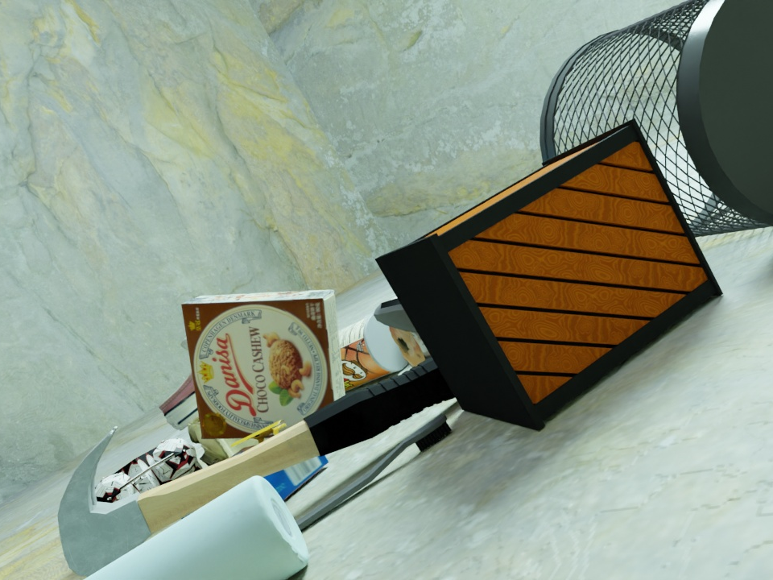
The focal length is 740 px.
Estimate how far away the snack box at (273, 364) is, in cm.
74.3
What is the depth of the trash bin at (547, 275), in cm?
54.9
